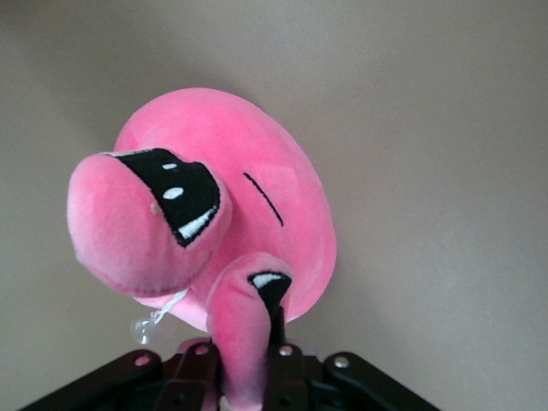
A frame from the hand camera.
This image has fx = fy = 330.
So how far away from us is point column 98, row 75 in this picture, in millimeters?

297 millimeters

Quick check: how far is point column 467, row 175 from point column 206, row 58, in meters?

0.251 meters

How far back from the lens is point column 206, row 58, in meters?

0.287 meters

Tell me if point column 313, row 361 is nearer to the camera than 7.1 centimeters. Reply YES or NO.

NO

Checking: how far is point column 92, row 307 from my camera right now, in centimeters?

35.1 centimeters

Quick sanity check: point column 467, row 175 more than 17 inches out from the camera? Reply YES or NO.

NO

